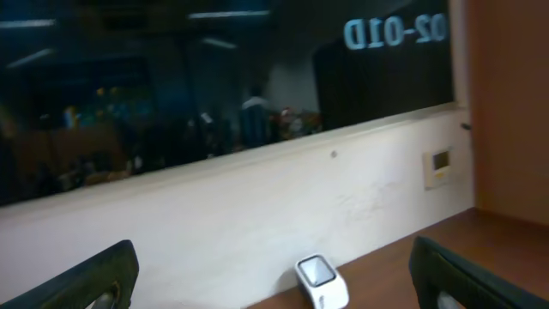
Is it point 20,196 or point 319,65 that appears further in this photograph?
point 319,65

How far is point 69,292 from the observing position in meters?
0.065

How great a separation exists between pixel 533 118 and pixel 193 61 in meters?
0.977

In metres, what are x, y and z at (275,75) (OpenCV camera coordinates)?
(0.001, -0.201, 0.710)

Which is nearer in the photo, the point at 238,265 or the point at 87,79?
the point at 87,79

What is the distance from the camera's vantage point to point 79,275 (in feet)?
0.225

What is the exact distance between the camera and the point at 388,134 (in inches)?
33.29

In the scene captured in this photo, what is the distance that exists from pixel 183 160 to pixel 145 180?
9.0 cm

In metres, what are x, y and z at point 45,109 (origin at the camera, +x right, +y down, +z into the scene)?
(-0.452, -0.089, 0.541)

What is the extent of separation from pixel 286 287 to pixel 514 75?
0.925 meters

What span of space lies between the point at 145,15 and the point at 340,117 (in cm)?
54.0

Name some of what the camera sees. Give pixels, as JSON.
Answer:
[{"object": "dark window", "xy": [214, 86]}]

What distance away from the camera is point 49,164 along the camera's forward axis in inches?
21.62

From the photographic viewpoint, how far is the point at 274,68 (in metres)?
0.708

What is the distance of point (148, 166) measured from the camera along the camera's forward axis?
0.615 metres

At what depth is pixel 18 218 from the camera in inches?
20.77

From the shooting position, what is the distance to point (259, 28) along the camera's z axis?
685 millimetres

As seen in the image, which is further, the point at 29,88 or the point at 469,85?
the point at 469,85
